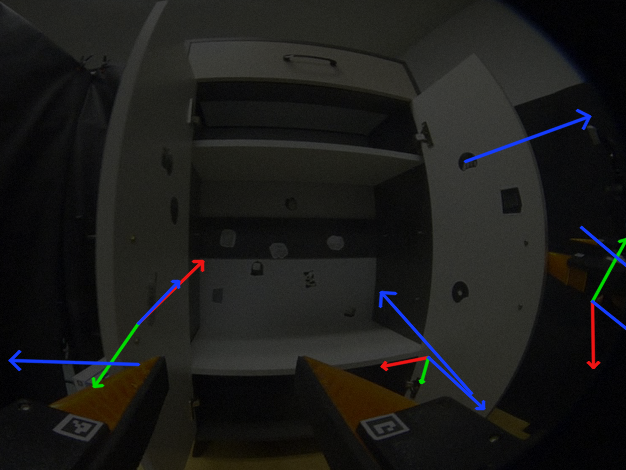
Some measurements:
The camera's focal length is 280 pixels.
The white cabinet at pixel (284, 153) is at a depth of forty-nine centimetres.
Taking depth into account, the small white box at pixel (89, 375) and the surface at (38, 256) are thirty-seven centimetres apart.
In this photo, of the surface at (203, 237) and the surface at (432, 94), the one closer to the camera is the surface at (432, 94).
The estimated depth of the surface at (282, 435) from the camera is thirty-nine centimetres.
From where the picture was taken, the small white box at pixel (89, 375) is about thirty-six centimetres away.
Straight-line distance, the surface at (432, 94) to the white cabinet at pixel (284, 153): thirty-five centimetres.
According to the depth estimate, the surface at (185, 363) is thirty-three centimetres from the camera.
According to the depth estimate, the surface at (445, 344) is forty-one centimetres from the camera.
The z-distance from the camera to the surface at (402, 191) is sixty-three centimetres.
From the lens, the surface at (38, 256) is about forty-one centimetres away.
